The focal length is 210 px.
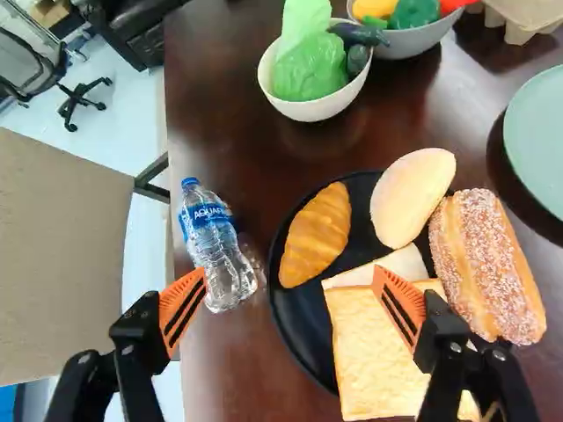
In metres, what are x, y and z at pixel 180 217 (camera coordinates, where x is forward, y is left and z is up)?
(0.272, 0.142, 0.003)

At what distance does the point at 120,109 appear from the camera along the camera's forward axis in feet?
6.037

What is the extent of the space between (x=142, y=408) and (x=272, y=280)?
0.183 m

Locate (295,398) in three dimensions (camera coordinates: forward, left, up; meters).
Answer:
(0.224, -0.006, -0.195)

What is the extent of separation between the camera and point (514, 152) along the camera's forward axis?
0.233m

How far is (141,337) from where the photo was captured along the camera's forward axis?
10.5cm

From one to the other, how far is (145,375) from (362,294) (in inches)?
7.03

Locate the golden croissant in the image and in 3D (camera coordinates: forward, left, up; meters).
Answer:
[318, 236], at (0.231, -0.032, -0.018)

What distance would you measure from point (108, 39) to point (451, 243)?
251.3 cm

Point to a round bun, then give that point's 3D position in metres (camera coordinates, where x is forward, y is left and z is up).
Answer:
[412, 199], at (0.206, -0.121, 0.020)

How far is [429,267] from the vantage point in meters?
0.217

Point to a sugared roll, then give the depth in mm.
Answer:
(489, 264), 164 mm

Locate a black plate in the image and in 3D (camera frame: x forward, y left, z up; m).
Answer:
(292, 338), at (0.235, -0.003, -0.135)

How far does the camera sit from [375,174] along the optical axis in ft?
0.887

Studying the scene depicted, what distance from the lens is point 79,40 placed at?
258.0 cm

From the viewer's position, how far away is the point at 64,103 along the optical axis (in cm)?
196.1

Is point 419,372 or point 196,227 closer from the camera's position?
point 419,372

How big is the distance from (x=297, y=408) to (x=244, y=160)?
337 mm

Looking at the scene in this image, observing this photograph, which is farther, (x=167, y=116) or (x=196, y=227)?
(x=167, y=116)

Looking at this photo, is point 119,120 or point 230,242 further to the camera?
point 119,120

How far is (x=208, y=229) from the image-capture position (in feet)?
0.854

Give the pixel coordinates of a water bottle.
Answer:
(215,242)
